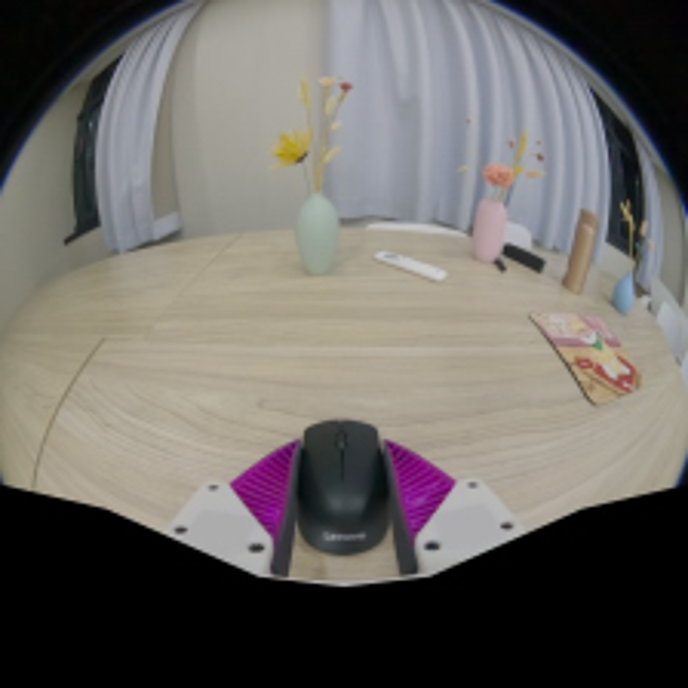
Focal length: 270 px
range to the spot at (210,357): 279mm.
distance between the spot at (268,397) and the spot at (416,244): 517mm.
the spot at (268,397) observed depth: 240mm.
